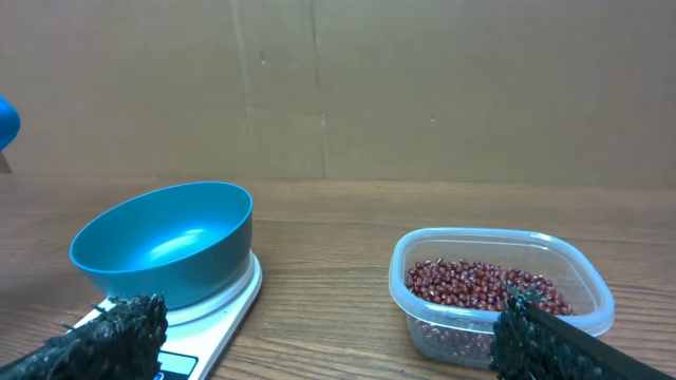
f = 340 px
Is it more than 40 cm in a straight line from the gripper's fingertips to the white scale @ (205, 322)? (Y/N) N
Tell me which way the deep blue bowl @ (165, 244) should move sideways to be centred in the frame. right
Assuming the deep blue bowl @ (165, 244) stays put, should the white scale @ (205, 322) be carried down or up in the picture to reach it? up
